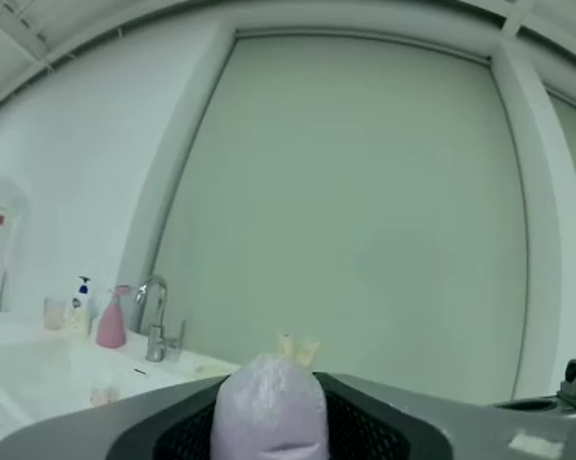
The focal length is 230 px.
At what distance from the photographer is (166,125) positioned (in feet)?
2.987

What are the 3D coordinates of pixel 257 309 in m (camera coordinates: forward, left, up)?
(0.796, 0.110, -0.285)

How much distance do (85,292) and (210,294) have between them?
469 mm

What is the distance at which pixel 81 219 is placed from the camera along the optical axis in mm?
841

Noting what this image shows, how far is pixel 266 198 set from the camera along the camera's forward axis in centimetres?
92.8

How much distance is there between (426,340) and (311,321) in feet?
1.371

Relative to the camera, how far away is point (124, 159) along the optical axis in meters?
0.895

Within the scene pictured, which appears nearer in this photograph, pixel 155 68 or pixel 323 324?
pixel 323 324

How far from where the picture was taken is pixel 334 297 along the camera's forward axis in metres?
0.779

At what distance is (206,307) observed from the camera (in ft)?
2.687

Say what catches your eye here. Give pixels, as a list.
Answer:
- soap (267, 448)

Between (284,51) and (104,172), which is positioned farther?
(284,51)

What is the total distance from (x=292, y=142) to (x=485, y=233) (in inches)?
34.73

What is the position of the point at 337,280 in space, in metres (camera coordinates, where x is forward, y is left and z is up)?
(0.797, -0.175, -0.175)

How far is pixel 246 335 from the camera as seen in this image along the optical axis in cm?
77.1

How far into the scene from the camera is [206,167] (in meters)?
1.015

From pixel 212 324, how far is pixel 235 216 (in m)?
0.431
